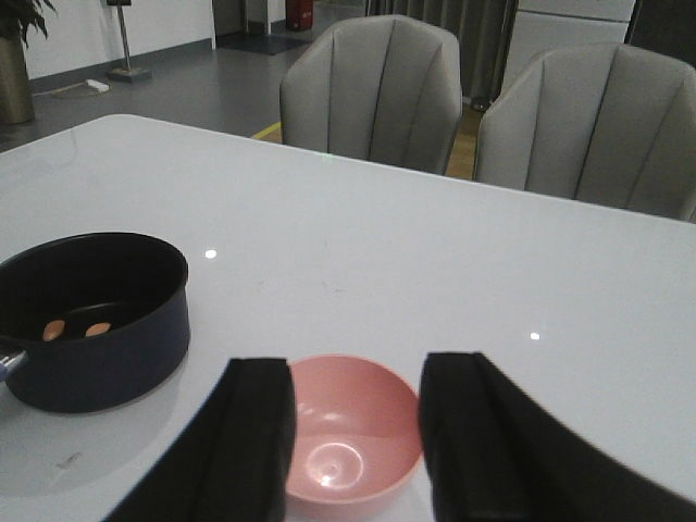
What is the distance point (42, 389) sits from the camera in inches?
16.85

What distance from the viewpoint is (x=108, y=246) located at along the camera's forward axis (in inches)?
21.44

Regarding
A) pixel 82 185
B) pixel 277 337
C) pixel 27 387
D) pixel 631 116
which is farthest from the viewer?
pixel 631 116

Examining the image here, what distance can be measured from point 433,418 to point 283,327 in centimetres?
47.3

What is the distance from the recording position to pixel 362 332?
0.56 m

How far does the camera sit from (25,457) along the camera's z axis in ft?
1.36

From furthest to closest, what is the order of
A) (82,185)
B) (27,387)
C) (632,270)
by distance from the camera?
(82,185)
(632,270)
(27,387)

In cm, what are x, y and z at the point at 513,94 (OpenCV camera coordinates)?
(37.6, -34.3, 119.8)

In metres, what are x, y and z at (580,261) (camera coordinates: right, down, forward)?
(0.305, 0.017, 0.699)

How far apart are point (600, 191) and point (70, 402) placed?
3.779ft

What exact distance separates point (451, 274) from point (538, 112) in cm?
72.2

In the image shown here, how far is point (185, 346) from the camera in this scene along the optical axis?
510mm

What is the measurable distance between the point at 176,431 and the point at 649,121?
3.698 feet

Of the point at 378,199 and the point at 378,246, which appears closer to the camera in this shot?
the point at 378,246

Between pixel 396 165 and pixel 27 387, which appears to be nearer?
pixel 27 387

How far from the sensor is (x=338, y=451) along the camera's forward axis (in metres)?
0.42

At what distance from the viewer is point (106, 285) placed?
0.56m

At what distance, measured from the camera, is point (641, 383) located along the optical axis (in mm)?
513

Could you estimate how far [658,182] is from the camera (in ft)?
3.69

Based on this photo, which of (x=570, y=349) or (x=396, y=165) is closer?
(x=570, y=349)

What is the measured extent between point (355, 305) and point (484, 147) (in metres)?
0.73

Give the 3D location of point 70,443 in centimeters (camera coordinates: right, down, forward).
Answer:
(-21.7, 15.4, 42.6)

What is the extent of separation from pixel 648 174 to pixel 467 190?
52.5 cm
